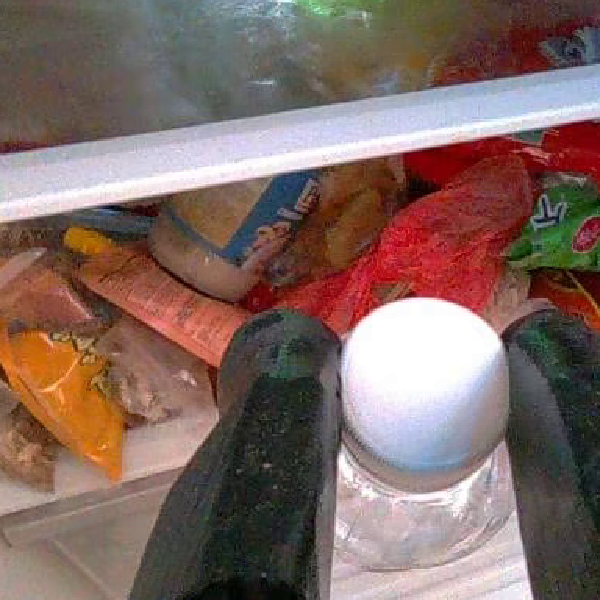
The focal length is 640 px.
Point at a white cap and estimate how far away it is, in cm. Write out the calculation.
Position in the image: (425, 397)
Edge pixels: (425, 299), (425, 489)
Size in pixels = 489 − 299 = 190 px
Physical size ≈ 2.9 cm
Depth = focal length × physical size / size in pixels = 640 × 2.9 / 190 = 9.8 cm
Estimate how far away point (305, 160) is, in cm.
26.3
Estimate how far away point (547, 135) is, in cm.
38.3
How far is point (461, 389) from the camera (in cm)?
9.1
